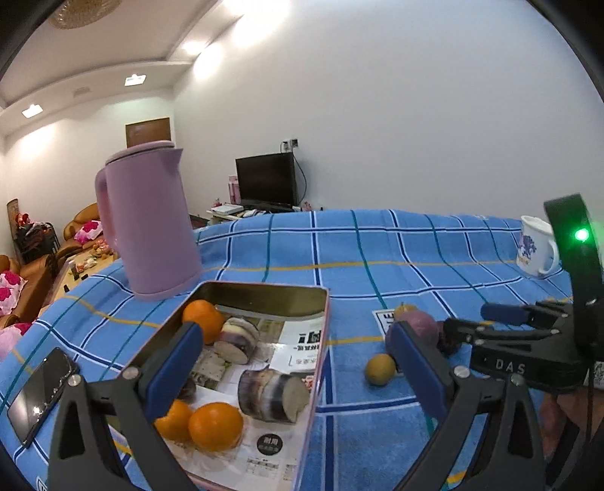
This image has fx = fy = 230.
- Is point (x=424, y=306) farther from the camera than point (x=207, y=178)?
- no
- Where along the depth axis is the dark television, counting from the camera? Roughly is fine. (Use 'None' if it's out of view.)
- roughly 196 cm
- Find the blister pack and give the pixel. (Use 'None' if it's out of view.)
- None
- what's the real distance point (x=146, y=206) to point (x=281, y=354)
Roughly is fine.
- roughly 26 cm
